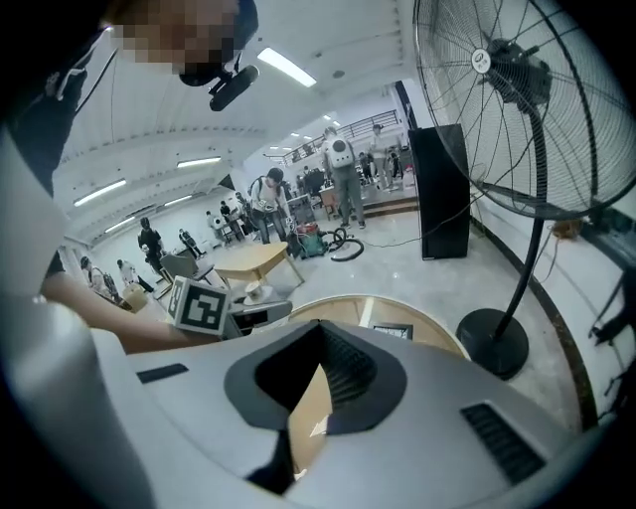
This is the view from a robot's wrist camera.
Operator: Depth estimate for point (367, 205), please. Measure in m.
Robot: 3.229 meters
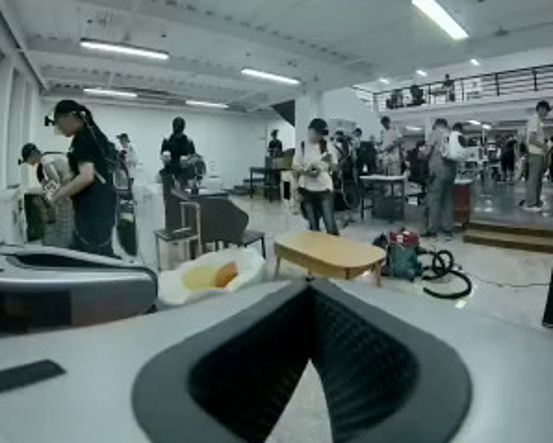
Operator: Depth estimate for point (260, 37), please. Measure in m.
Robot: 3.336 meters
